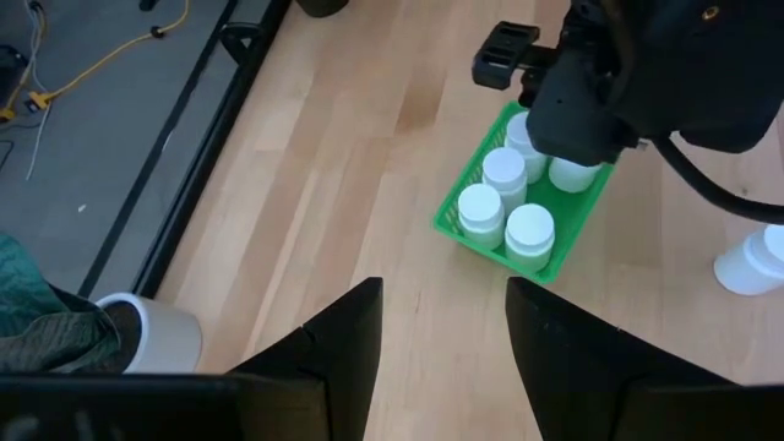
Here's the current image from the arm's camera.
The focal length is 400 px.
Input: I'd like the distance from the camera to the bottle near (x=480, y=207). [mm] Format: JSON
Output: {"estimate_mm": 334}
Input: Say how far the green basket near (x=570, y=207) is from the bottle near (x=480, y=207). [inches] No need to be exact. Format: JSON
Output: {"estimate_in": 4}
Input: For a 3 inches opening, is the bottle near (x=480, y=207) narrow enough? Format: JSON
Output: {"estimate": true}
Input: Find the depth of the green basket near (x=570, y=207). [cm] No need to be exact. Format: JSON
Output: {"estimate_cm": 38}
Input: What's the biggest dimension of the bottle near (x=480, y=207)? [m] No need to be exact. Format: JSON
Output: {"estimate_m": 0.05}
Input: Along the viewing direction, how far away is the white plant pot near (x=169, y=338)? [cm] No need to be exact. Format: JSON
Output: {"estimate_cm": 39}
